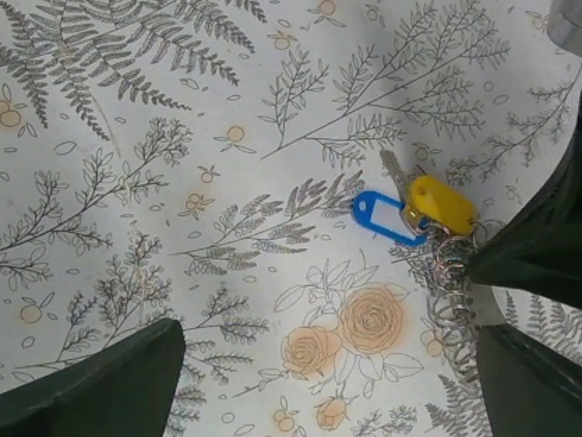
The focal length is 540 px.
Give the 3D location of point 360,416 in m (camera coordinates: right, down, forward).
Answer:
(0.040, 0.113, 0.300)

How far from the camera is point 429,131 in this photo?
0.318 m

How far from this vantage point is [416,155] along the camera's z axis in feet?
1.035

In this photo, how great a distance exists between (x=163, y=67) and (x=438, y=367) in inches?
8.87

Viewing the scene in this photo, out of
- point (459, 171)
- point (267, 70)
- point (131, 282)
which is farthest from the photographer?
point (459, 171)

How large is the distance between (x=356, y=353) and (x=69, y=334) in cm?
15.0

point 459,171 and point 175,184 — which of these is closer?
point 175,184

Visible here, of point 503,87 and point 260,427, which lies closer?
point 260,427

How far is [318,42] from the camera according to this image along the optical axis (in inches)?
12.08

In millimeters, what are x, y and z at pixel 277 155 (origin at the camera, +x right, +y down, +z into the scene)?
(-7, -33, 299)

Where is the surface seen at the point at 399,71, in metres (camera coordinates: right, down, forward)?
(0.063, -0.084, 0.316)

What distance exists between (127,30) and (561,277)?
0.815 ft

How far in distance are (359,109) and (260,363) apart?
0.496 ft

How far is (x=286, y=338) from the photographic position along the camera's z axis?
0.294 metres

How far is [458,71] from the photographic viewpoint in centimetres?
32.4

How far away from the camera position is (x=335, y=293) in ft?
0.988

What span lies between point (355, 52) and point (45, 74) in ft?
0.523

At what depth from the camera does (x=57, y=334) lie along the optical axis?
27.2cm

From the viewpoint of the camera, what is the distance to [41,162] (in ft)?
0.902

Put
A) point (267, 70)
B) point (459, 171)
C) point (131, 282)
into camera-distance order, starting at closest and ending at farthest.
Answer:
point (131, 282) → point (267, 70) → point (459, 171)

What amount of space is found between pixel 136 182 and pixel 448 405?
0.217 meters

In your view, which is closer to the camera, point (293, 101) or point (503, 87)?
point (293, 101)

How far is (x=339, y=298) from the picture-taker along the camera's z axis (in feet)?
0.989
